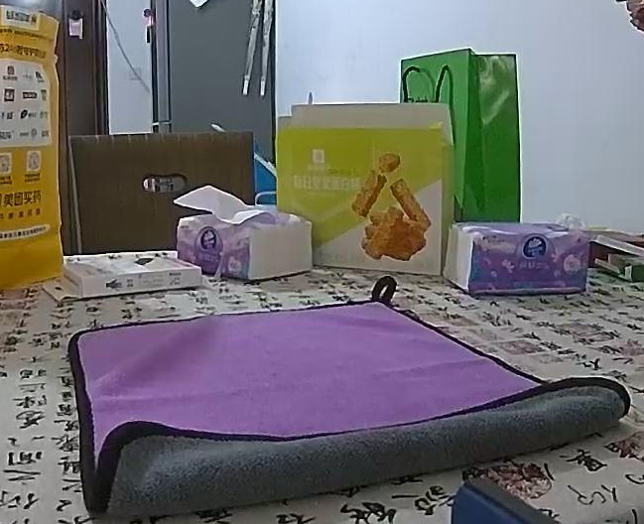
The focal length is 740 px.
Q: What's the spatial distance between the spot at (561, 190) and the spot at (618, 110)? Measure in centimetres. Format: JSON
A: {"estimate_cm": 23.3}
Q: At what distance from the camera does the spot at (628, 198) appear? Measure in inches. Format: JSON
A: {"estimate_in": 46.6}
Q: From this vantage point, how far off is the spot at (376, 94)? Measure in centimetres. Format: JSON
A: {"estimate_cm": 229.2}
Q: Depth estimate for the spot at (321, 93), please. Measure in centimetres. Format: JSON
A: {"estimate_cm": 286.8}
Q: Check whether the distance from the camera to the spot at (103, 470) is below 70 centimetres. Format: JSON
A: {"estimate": true}
